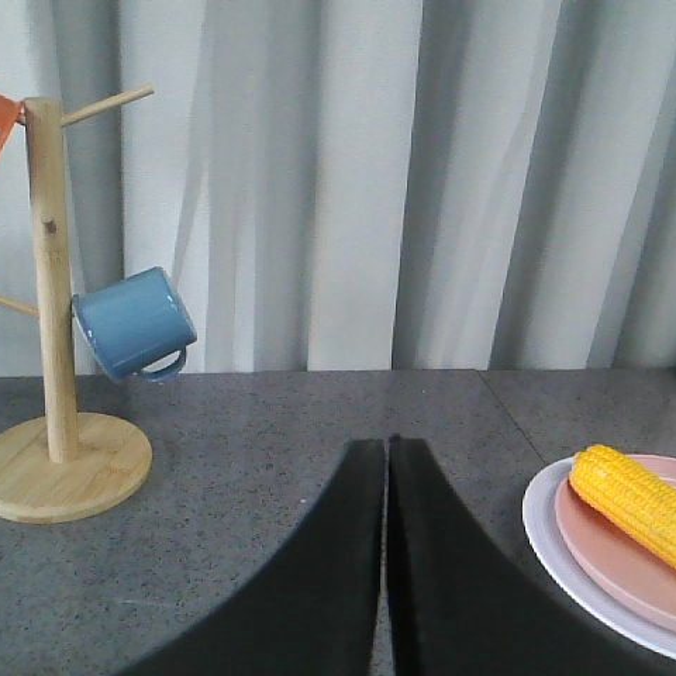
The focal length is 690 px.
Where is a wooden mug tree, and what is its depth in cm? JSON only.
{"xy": [65, 465], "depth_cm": 54.8}
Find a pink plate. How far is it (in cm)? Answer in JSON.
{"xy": [618, 564], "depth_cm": 51.2}
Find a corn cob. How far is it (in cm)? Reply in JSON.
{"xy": [640, 503], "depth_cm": 51.9}
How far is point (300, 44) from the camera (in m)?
0.62
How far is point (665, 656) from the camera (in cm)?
46.1
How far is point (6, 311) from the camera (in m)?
0.64
